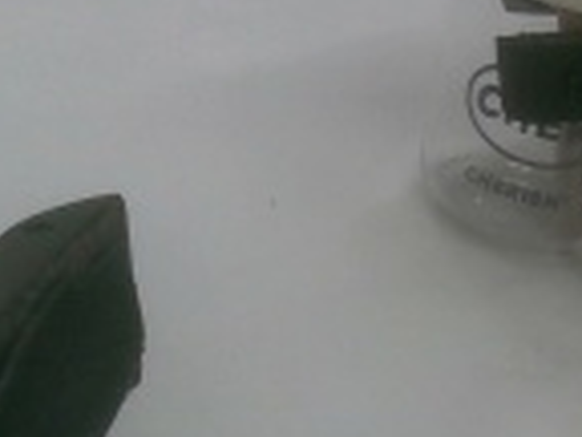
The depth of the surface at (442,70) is 259 mm.
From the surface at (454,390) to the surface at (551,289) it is 57 mm.
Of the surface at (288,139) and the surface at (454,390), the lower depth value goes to the surface at (454,390).
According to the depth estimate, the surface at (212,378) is 216 mm from the camera.
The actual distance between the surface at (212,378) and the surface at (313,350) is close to 28 mm.
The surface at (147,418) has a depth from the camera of 205 mm.
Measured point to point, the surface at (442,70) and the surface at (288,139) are 70 mm apart.
